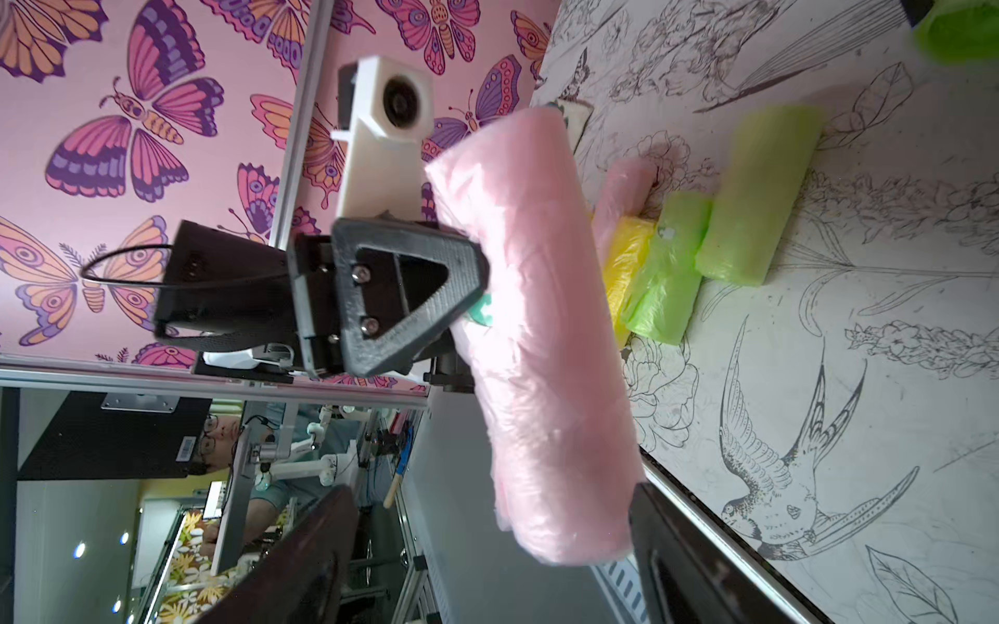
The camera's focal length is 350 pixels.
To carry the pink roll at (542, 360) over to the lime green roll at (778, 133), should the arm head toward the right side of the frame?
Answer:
yes
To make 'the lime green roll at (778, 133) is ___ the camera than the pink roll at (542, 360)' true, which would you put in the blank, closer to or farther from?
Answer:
farther from
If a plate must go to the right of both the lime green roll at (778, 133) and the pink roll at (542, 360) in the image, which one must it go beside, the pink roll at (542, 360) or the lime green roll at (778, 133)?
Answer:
the lime green roll
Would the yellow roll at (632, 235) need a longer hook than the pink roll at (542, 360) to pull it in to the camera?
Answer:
yes
